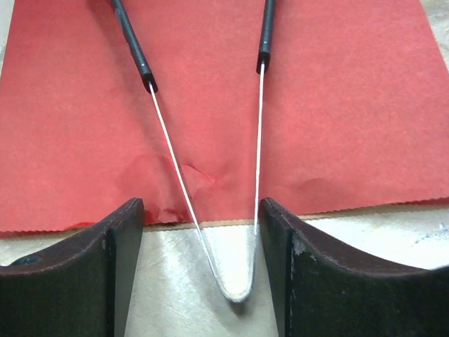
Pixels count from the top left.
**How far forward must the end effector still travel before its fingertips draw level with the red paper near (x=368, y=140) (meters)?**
0.030

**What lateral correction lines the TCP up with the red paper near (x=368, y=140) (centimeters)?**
8.8 right

